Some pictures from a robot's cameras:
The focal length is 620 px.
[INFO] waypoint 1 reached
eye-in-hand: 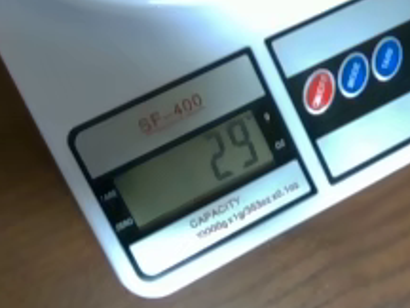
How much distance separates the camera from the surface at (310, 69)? about 215 mm
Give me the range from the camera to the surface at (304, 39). about 215 mm
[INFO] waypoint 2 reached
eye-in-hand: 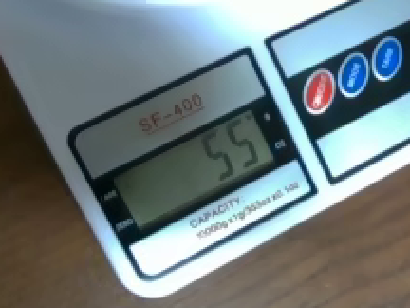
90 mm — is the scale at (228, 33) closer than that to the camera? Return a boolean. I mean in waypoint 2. false
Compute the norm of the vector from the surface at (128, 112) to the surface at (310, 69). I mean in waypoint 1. about 64 mm
